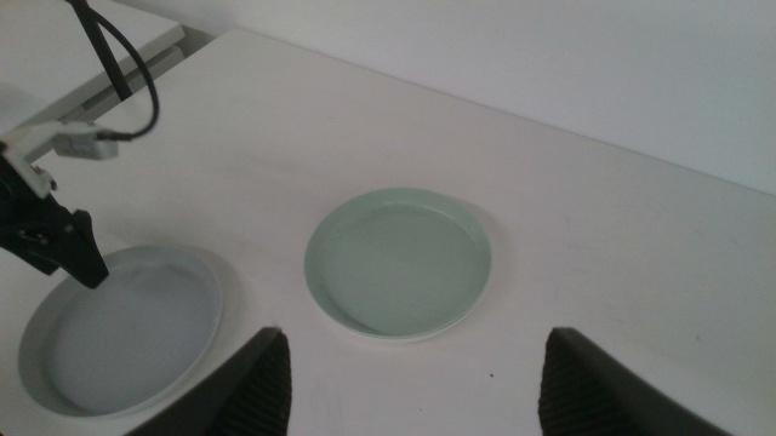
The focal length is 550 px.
The gripper tips — how far from the pale mint green bowl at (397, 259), in centimetres? Answer: 43.5 cm
